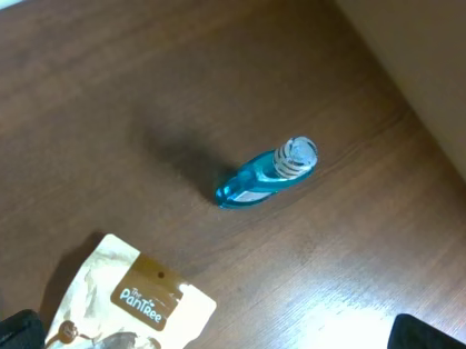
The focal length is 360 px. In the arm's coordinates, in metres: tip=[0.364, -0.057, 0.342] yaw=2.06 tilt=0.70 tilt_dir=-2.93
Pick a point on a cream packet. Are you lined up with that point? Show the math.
Cream packet: at (132, 315)
Spot straight below the gripper: (152, 296)
Error right in the picture ≈ -0.020 m
Error up in the picture ≈ -0.019 m
Picture right, in the arm's axes = (cos(yaw), sin(yaw)) = (cos(2.06), sin(2.06)) = (-0.470, 0.883)
Picture up, in the arm's axes = (-sin(yaw), cos(yaw)) = (-0.883, -0.470)
Move = error right * picture right + error up * picture up = -0.020 * (-0.470, 0.883) + (-0.019) * (-0.883, -0.470) = (0.026, -0.009) m
New position = tip + move = (0.364, -0.057) + (0.026, -0.009) = (0.390, -0.066) m
Length of the move = sqrt(0.026^2 + (-0.009)^2) = 0.028 m
Lined up (within 0.02 m)? 0.028 >= 0.02, so no
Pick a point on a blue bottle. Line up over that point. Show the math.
Blue bottle: at (283, 166)
Spot straight below the gripper: (152, 296)
Error right in the picture ≈ 0.105 m
Error up in the picture ≈ 0.119 m
Picture right, in the arm's axes = (cos(yaw), sin(yaw)) = (cos(2.06), sin(2.06)) = (-0.470, 0.883)
Picture up, in the arm's axes = (-sin(yaw), cos(yaw)) = (-0.883, -0.470)
Move = error right * picture right + error up * picture up = 0.105 * (-0.470, 0.883) + 0.119 * (-0.883, -0.470) = (-0.154, 0.037) m
New position = tip + move = (0.364, -0.057) + (-0.154, 0.037) = (0.210, -0.020) m
Length of the move = sqrt((-0.154)^2 + 0.037^2) = 0.158 m
Lined up before the move (within 0.02 m)? 0.158 >= 0.02, so no
